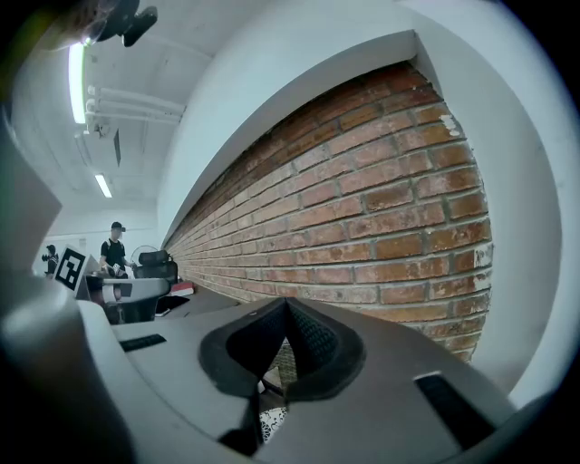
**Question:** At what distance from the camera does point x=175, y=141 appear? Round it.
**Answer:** 1.26 meters

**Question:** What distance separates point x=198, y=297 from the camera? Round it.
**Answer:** 0.79 meters

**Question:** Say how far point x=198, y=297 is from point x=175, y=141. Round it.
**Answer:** 1.86 meters

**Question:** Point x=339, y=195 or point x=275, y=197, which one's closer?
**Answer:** point x=339, y=195

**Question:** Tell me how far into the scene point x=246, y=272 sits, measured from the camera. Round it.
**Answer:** 0.63 meters

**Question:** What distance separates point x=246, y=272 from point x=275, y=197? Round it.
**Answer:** 0.39 meters

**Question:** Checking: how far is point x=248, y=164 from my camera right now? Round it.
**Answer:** 0.57 meters

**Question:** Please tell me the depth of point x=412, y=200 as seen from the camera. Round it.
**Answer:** 0.24 meters

